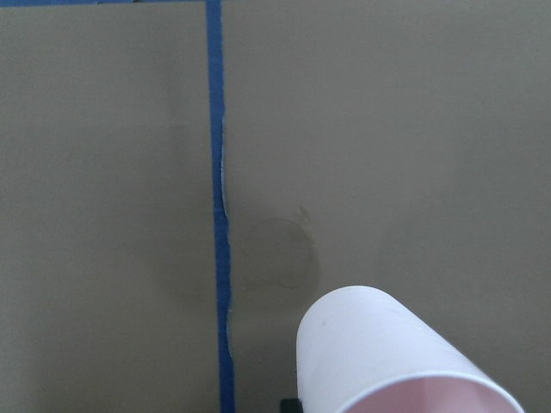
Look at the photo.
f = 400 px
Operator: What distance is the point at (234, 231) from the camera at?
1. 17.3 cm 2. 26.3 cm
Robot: 2
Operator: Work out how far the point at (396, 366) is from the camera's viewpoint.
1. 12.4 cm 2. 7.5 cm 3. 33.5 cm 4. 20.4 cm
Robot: 1
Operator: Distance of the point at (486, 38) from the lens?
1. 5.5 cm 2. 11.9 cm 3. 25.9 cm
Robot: 3
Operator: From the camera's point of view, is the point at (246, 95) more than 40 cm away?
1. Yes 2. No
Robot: 2
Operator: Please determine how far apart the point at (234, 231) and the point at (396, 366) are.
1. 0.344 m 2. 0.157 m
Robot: 2
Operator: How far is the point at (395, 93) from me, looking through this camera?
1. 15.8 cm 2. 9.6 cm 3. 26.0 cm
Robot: 3
